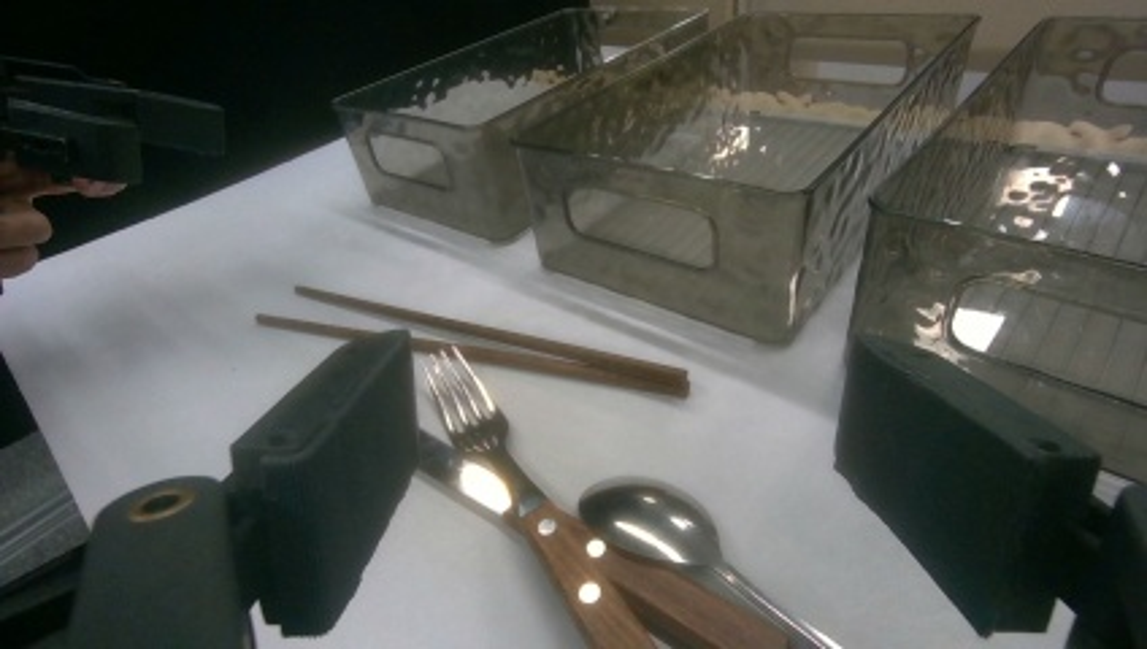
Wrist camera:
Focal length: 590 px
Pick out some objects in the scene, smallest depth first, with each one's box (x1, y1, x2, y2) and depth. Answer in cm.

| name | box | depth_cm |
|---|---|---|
| knife with wooden handle | [419, 430, 787, 649] | 16.7 |
| clear gray plastic bin | [852, 19, 1147, 481] | 17.1 |
| fork with wooden handle | [425, 349, 655, 649] | 18.2 |
| metal spoon | [579, 479, 839, 649] | 20.3 |
| brown wooden chopstick | [295, 287, 687, 389] | 26.1 |
| brown wooden chopstick | [257, 314, 687, 398] | 27.4 |
| clear gray plastic bin | [333, 8, 709, 241] | 34.9 |
| clear gray plastic bin | [514, 14, 977, 343] | 41.1 |

